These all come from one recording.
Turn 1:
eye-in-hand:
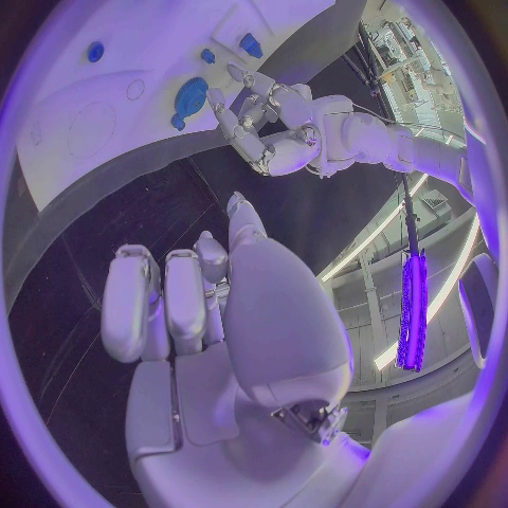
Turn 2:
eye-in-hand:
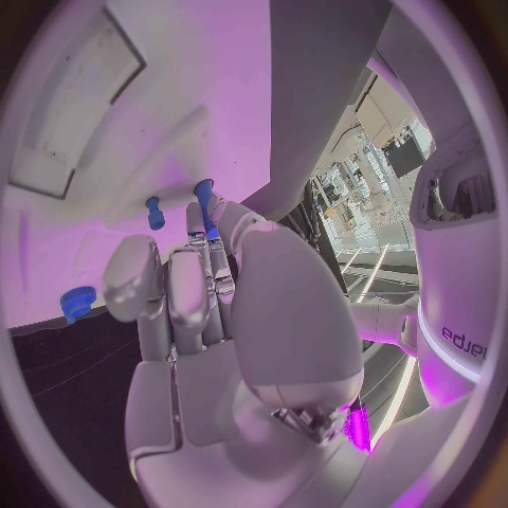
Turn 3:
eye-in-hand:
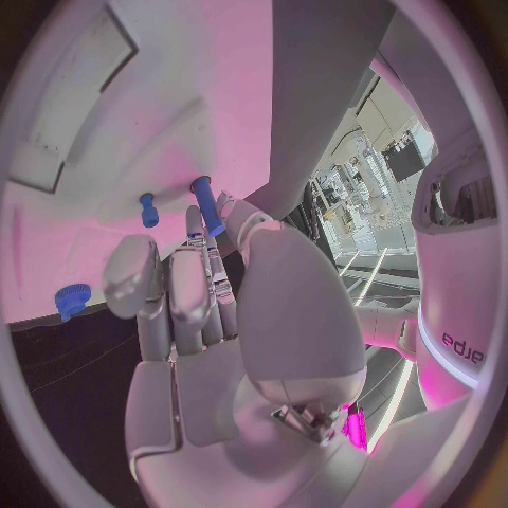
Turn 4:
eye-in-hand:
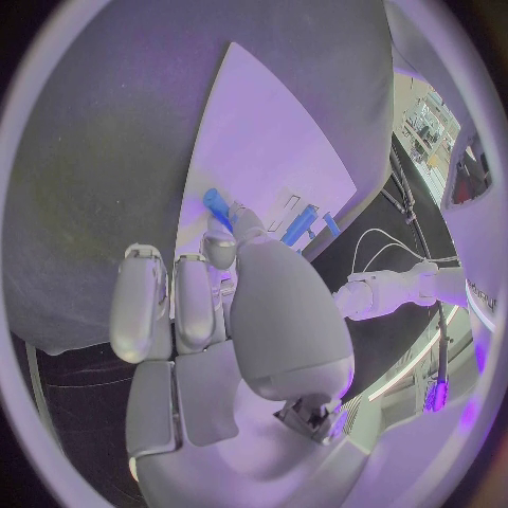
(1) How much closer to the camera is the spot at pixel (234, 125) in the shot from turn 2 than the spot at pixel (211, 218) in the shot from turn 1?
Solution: 88.6 centimetres
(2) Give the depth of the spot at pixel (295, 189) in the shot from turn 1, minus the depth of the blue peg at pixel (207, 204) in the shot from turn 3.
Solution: 73.6 centimetres
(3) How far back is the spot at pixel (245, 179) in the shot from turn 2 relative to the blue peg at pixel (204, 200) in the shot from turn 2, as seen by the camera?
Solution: ~5.6 centimetres
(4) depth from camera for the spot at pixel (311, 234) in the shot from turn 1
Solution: ~100.6 centimetres
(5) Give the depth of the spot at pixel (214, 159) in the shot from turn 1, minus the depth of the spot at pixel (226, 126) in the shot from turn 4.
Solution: 76.5 centimetres
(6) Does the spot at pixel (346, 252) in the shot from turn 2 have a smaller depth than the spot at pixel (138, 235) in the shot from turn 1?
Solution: No
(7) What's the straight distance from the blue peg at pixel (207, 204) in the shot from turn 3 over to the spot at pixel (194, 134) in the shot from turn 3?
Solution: ~4.8 centimetres
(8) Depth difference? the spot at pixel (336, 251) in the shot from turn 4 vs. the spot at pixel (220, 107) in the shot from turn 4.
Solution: ~64.3 centimetres
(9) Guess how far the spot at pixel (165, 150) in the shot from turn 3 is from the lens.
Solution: ~7.6 centimetres
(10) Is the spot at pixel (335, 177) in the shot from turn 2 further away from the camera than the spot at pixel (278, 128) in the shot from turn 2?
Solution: Yes
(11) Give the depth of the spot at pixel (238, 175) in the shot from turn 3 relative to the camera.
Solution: ~15.9 centimetres
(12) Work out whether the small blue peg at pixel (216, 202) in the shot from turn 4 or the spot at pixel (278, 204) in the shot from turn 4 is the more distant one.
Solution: The spot at pixel (278, 204) in the shot from turn 4
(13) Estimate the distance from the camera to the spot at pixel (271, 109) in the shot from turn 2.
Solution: ~9.9 centimetres
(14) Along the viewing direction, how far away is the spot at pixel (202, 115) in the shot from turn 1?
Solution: ~24.4 centimetres
